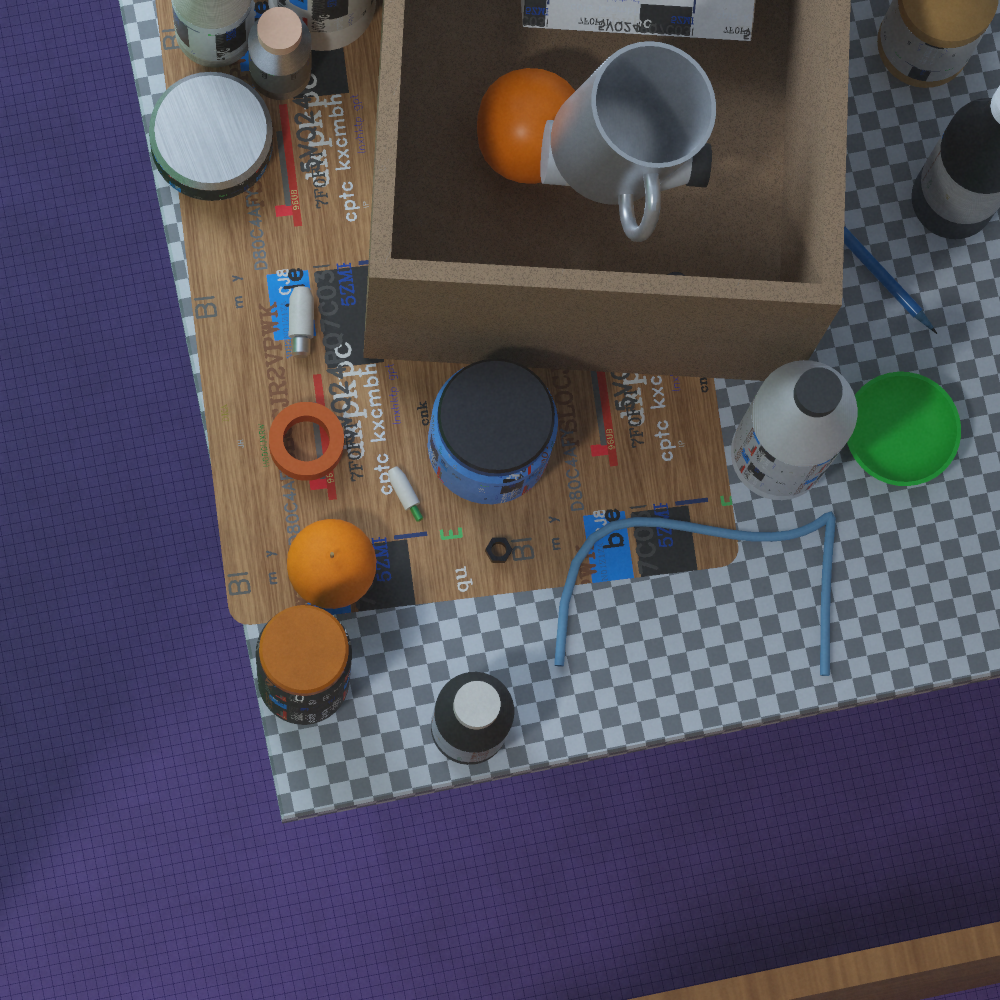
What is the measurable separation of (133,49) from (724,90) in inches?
16.38

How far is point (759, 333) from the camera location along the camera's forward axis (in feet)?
7.642

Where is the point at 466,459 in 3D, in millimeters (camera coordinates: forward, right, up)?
(2339, -22, 27)

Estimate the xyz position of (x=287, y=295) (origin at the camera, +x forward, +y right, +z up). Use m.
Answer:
(2.454, -0.147, 0.142)

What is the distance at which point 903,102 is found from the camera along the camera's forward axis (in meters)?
2.506

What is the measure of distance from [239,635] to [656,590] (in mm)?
802

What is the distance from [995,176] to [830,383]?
0.200 m

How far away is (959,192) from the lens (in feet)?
7.834

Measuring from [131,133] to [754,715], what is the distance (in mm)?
1080

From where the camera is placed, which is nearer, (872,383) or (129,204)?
(872,383)

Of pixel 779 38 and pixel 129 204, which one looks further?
pixel 129 204

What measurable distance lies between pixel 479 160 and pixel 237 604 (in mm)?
356

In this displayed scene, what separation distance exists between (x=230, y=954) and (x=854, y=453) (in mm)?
926

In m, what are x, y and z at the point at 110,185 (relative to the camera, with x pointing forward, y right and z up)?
(3.227, -0.355, 0.286)

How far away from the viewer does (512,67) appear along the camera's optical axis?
8.175 feet

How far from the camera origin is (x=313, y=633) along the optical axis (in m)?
2.266

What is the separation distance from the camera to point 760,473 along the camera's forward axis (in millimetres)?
2390

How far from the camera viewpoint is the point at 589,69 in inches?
98.21

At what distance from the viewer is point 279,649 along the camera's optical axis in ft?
7.422

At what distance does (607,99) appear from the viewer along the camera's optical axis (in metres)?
2.368

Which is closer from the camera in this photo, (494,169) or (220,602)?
(494,169)
